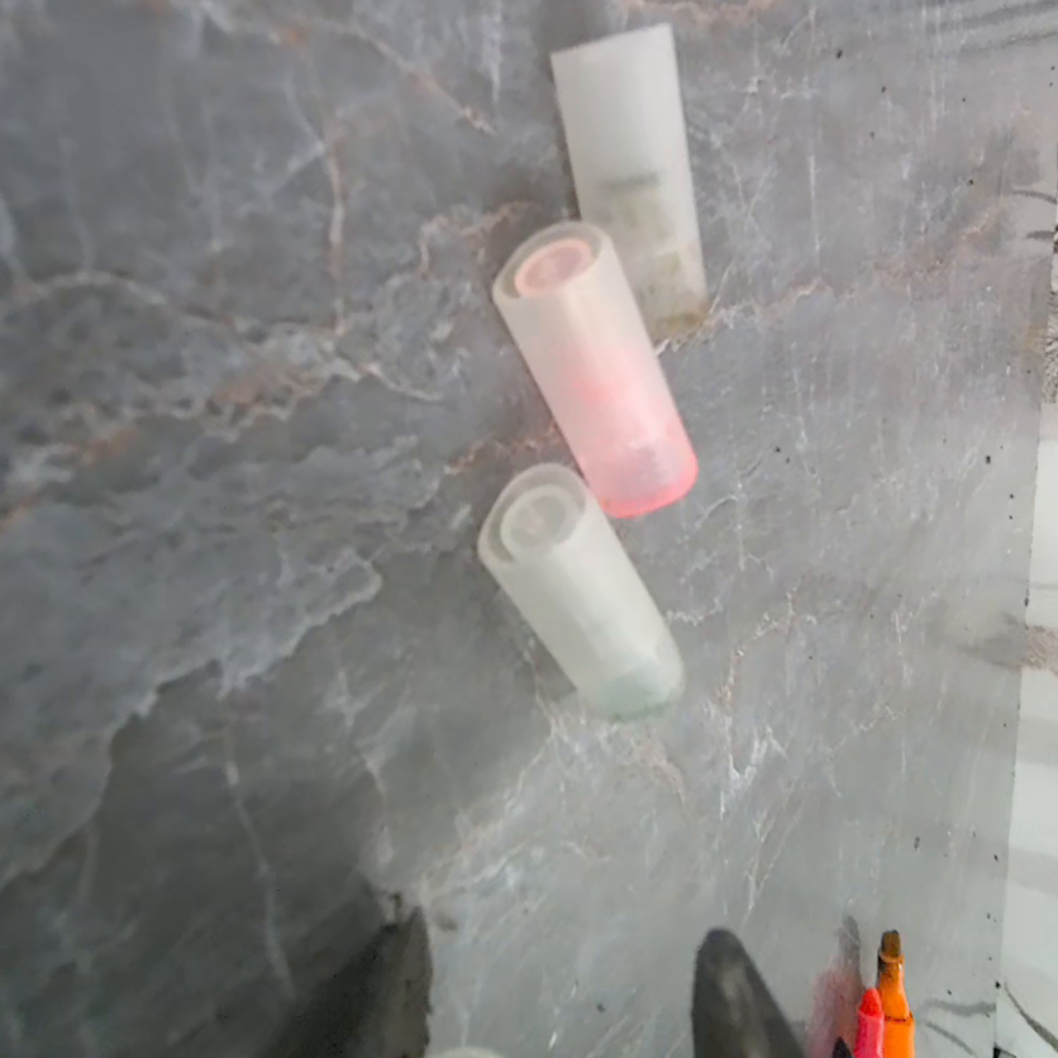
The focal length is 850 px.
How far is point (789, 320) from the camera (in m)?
0.180
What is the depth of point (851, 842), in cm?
24.9
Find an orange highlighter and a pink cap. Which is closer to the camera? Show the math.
Orange highlighter: pixel (887, 954), depth ~ 27.1 cm
Pink cap: pixel (566, 301), depth ~ 9.7 cm
Compare the depths: 9.7 < 27.1
Closer: pink cap
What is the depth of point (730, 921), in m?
0.179
